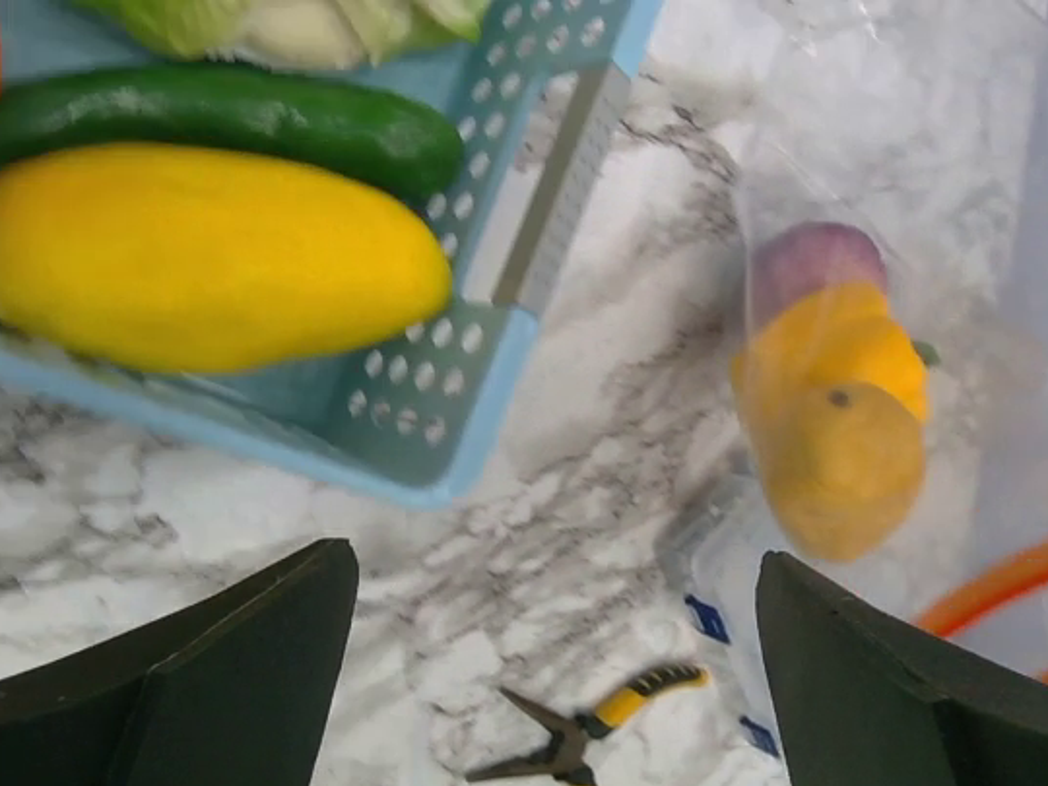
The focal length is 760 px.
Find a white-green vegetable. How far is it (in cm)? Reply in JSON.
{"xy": [276, 33], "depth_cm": 20.2}
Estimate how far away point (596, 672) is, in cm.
40.8
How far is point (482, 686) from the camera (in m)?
0.357
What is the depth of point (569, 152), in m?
0.225
